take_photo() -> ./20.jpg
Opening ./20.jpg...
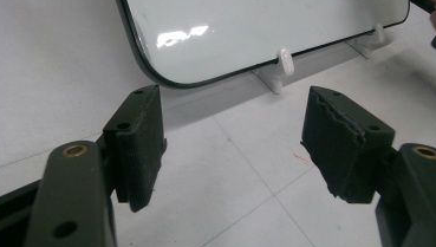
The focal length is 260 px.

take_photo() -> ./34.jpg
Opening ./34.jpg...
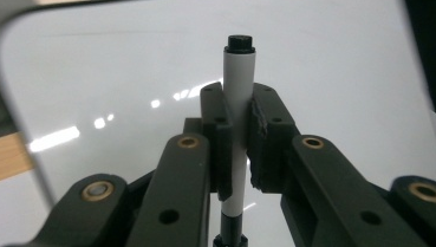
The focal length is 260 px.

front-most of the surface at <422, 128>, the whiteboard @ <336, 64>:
whiteboard @ <336, 64>
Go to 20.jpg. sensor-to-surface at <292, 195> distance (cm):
17.3
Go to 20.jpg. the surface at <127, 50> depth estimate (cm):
21.9
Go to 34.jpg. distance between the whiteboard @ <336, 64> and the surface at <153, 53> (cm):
17.4
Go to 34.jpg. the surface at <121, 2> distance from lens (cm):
16.5
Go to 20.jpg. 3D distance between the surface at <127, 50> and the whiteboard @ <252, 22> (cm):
10.7
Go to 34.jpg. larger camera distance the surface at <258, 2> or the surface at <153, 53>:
surface at <258, 2>
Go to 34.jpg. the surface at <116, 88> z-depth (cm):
16.8
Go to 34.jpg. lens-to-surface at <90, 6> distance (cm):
15.7
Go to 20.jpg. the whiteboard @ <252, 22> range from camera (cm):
19.7
